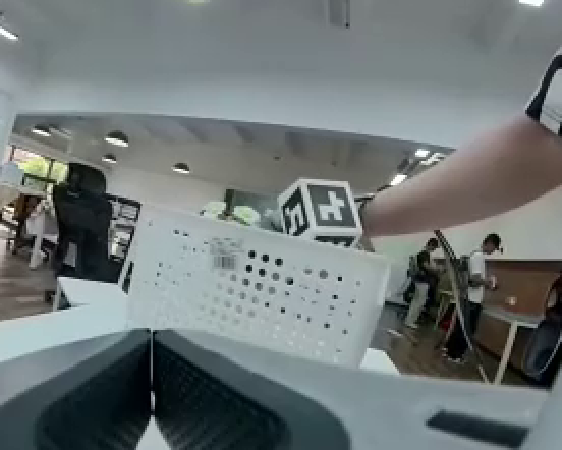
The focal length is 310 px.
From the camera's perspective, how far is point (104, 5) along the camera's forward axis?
3.268 m

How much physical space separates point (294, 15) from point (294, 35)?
11.40 inches

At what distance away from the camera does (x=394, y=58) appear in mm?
3227

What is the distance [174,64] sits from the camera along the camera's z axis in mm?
3572

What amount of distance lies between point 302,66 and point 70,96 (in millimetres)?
3631

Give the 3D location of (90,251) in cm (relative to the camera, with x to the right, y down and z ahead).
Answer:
(-119.9, 20.7, 173.4)

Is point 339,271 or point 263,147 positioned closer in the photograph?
point 339,271

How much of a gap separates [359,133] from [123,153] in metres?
4.497

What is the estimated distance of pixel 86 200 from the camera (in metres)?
1.632

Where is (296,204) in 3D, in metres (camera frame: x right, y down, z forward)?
(0.018, -0.023, 0.371)

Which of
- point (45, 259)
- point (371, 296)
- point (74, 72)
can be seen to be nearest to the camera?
point (371, 296)

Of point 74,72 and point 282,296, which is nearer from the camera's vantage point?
point 282,296

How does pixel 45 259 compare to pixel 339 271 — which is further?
pixel 45 259

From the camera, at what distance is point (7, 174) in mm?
3069

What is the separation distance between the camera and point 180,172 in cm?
536.7

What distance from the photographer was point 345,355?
0.325 metres

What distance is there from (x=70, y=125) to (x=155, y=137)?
1.807 meters

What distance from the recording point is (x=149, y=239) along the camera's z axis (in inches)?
16.23

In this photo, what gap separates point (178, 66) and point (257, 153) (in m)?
2.099

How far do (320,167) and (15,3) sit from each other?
5704 mm

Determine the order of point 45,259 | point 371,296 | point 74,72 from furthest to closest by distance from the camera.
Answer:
1. point 74,72
2. point 45,259
3. point 371,296

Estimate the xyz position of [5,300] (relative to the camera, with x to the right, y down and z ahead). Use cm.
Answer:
(-198.4, 67.2, 168.2)

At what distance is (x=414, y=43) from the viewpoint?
10.468 ft
